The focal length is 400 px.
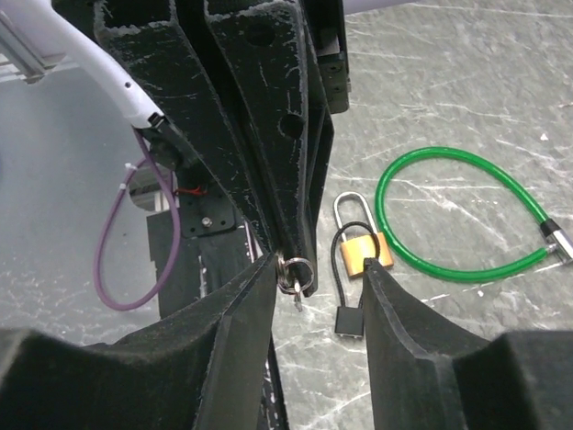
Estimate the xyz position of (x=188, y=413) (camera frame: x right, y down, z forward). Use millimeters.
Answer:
(-15, 31, 64)

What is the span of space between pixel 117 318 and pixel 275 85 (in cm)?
46.9

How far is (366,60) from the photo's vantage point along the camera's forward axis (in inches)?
24.95

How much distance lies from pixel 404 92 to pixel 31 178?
0.561 meters

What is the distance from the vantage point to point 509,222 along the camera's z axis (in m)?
0.489

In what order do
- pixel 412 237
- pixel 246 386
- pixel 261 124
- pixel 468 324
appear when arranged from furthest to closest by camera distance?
pixel 412 237 → pixel 468 324 → pixel 261 124 → pixel 246 386

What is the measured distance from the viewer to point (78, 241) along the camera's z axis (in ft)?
1.831

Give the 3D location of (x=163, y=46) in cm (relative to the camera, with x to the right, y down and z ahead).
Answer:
(-3.0, -4.2, 10.3)

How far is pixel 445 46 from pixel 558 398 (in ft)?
2.324

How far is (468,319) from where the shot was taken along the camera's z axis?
448 mm

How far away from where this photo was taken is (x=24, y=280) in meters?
0.545

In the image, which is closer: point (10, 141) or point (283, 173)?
point (283, 173)

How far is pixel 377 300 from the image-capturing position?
9.8 cm

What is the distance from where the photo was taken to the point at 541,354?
30 mm

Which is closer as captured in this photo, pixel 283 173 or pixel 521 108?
pixel 283 173

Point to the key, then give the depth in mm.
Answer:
(297, 287), 165 mm

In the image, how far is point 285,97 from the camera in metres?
0.117

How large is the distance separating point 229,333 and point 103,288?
0.496 metres
